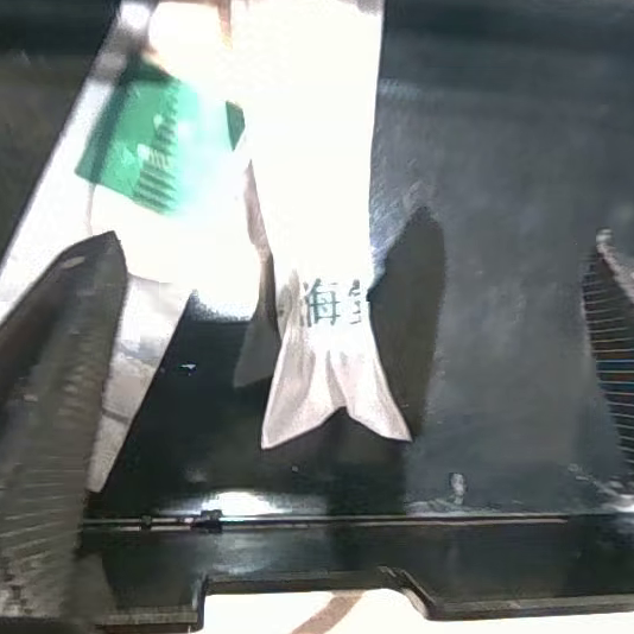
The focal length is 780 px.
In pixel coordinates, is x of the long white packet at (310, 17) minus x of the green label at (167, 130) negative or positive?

positive

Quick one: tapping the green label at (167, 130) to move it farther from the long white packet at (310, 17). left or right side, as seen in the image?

right

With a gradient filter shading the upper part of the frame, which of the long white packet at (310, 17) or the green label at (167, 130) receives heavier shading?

the long white packet

